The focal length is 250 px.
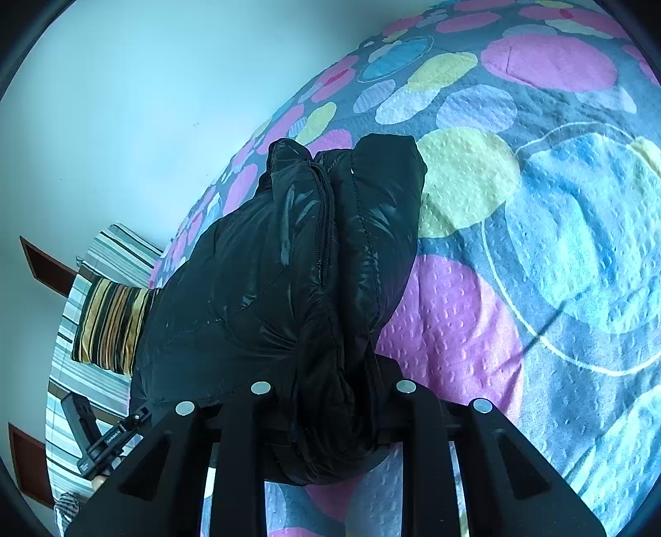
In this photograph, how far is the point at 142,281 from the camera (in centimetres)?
101.5

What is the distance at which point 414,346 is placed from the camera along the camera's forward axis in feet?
0.388

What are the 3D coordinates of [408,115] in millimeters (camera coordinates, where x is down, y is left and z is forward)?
(-161, -74, 208)

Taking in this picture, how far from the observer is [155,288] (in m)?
0.926

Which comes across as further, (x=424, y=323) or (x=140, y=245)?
(x=140, y=245)

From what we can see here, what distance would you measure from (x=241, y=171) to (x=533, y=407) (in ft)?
2.151

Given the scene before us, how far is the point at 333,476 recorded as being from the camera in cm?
8.0

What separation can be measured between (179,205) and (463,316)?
1.184 metres

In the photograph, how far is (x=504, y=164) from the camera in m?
0.120

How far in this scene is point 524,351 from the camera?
0.079 metres

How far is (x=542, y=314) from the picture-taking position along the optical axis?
79 millimetres

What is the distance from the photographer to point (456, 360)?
10.0 centimetres

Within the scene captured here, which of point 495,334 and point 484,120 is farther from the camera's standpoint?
point 484,120

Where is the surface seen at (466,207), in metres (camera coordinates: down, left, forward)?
(-0.040, -0.077, 0.129)

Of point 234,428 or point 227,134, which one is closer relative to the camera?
point 234,428

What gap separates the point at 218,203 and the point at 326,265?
611mm

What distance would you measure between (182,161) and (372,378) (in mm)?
1027

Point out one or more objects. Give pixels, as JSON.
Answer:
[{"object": "striped pillow", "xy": [112, 322]}]
